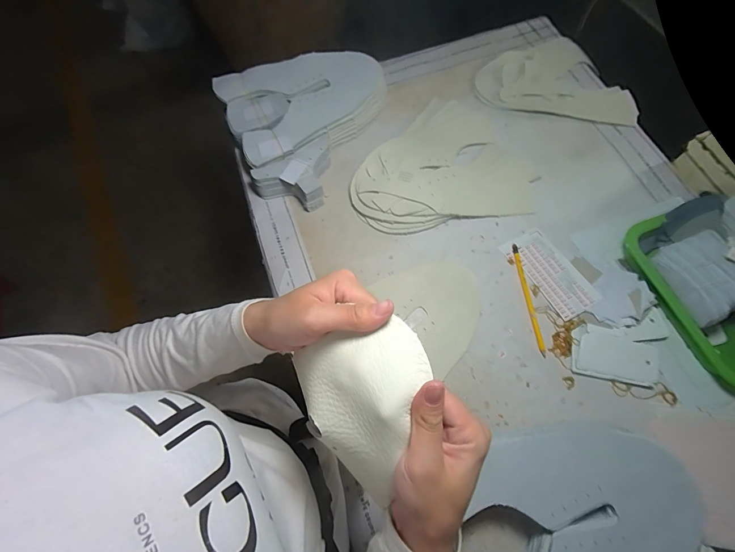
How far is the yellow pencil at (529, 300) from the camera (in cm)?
52.0
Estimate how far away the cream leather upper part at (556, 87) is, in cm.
65.8
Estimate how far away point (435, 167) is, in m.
0.570
